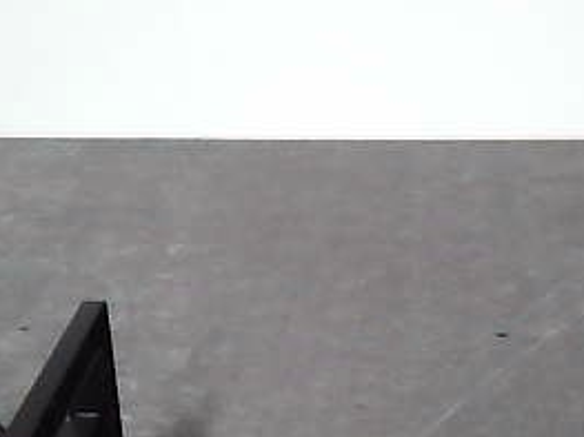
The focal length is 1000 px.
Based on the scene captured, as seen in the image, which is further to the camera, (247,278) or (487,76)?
(487,76)

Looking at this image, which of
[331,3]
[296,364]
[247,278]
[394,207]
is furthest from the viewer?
[331,3]

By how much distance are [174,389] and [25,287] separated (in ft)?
0.45

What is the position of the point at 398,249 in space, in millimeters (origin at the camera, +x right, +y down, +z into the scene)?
(59, 17, 556)

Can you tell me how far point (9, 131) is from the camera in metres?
0.76

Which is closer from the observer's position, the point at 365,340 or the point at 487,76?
the point at 365,340

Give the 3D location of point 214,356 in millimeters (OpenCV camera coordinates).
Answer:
(-35, 62, 448)

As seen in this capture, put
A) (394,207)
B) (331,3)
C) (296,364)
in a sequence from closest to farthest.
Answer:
(296,364)
(394,207)
(331,3)

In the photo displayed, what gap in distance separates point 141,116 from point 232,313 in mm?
301

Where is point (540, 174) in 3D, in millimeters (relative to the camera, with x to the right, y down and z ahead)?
(164, -29, 667)

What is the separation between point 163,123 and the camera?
2.460 feet

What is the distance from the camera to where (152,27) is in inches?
28.53

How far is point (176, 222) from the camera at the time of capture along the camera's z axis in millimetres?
597

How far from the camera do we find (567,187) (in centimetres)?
64.3

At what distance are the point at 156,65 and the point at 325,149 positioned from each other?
136 mm

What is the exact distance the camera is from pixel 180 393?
16.52 inches

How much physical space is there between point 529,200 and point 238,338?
0.24 m

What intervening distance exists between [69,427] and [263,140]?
45.3 cm

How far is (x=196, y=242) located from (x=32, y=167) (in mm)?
182

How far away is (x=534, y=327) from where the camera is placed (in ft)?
1.54

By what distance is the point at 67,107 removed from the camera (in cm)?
75.1

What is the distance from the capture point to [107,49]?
2.402 feet
